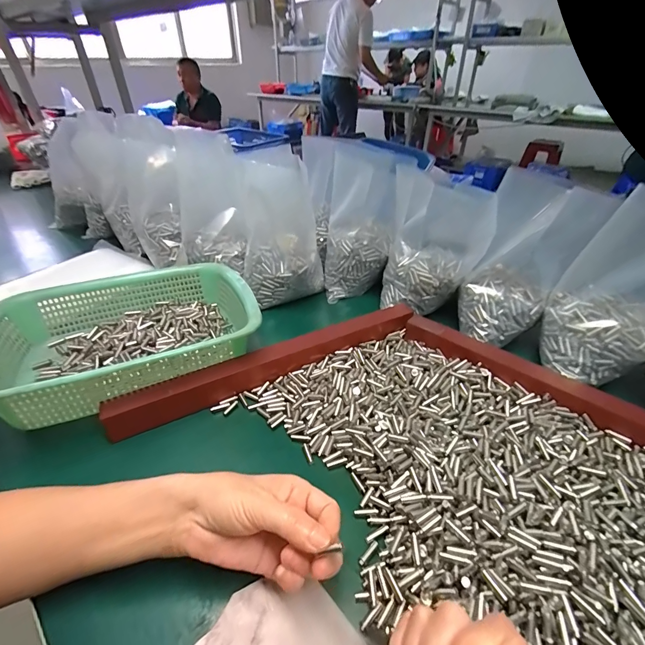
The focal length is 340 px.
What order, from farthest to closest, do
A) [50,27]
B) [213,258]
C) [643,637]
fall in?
[50,27], [213,258], [643,637]

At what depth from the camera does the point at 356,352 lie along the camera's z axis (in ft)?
1.473

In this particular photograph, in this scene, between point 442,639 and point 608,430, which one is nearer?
point 442,639

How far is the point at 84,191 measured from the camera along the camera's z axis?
731 mm

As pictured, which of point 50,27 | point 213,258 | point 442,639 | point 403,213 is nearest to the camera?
point 442,639

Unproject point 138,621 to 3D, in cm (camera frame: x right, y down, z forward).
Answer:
(-12.5, 20.3, 23.0)

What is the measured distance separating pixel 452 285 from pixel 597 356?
0.186 m

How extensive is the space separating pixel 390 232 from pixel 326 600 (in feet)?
1.636

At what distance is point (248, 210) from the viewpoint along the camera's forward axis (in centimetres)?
56.6

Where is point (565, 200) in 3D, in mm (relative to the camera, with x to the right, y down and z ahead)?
(264, -133, 366)

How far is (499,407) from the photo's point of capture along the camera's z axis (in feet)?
1.245

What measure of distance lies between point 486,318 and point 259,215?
394mm

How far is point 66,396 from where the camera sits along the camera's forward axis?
32.6 centimetres

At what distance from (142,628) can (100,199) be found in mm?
757

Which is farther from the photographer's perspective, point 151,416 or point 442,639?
point 151,416

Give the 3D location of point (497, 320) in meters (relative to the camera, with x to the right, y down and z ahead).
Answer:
(0.230, -0.003, 0.444)

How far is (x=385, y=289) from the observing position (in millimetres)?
549

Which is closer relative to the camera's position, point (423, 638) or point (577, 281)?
point (423, 638)

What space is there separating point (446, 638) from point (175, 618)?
0.188m

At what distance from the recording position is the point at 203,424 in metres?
0.376

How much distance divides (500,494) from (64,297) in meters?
0.557

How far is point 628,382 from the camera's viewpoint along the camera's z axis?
0.529 metres

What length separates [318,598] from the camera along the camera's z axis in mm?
244
